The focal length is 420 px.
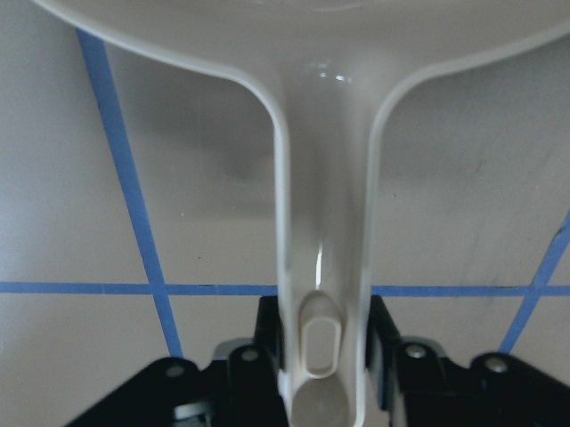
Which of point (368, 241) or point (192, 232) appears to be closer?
point (368, 241)

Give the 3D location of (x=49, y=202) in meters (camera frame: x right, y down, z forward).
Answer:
(-0.128, -0.005, 0.219)

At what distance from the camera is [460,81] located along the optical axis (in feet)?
0.592

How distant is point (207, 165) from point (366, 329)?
0.366ft

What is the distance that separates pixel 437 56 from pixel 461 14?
18 millimetres

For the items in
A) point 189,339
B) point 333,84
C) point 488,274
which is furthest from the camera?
point 189,339

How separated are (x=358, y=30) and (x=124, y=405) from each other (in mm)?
144

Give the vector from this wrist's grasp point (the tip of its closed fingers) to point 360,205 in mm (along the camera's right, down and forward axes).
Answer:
(15, -42, 5)

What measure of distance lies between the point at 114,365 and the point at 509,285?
281 mm

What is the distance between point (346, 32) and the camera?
0.518 feet

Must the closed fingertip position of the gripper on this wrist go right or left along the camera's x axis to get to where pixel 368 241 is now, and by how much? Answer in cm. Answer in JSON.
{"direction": "right", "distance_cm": 1.9}

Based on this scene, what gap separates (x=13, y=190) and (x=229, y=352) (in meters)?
0.170

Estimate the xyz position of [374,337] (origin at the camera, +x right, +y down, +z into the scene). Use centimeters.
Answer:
(2.6, 4.0, 13.1)

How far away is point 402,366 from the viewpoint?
0.103 meters

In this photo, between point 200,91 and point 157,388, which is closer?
point 157,388

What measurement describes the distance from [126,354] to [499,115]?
284mm

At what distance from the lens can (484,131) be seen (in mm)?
195

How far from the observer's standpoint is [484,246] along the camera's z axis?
0.783 feet

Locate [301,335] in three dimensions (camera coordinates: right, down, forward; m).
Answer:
(0.003, 0.046, 0.154)

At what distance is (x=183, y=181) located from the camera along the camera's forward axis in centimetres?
21.1

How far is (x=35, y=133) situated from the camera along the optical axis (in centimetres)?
19.4

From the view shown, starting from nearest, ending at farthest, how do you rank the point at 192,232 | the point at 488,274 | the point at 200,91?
the point at 200,91
the point at 192,232
the point at 488,274

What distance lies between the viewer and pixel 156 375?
0.328ft

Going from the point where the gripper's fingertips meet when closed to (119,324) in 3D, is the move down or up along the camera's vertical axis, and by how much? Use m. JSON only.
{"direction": "down", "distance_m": 0.037}

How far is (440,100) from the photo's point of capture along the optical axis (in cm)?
18.5

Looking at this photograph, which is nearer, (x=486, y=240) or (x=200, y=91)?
(x=200, y=91)

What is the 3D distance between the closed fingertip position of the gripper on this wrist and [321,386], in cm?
3.2
